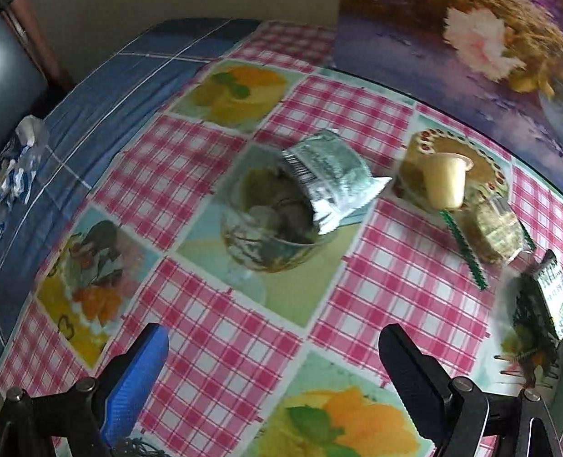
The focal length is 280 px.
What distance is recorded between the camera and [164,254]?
20.4 cm

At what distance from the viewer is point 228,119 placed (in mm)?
260

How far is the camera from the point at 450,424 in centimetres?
5.3

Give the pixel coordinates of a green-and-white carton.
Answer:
(554, 301)

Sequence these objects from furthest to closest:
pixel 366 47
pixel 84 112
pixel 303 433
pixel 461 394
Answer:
pixel 84 112 → pixel 366 47 → pixel 303 433 → pixel 461 394

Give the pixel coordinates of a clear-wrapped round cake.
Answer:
(493, 228)

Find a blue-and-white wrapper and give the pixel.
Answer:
(9, 169)

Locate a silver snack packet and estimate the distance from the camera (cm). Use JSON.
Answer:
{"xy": [329, 178], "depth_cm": 18.7}

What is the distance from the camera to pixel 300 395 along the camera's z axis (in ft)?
0.50

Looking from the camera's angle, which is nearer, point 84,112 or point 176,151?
point 176,151

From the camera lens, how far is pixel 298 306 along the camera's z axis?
0.18 meters

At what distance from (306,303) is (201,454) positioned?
132 mm

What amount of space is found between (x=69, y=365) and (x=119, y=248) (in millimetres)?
117

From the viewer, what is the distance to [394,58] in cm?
23.9

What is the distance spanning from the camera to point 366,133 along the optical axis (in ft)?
0.79

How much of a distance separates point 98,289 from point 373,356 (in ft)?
0.72

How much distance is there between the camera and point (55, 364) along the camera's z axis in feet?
0.55

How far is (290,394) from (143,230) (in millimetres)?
172

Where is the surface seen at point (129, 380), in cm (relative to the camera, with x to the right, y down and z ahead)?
(-4.8, 4.8, 7.0)

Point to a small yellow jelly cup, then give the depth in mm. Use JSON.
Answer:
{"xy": [446, 178], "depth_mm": 177}

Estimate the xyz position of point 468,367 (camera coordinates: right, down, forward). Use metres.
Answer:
(0.135, 0.095, 0.147)

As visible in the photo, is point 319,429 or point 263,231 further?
point 263,231
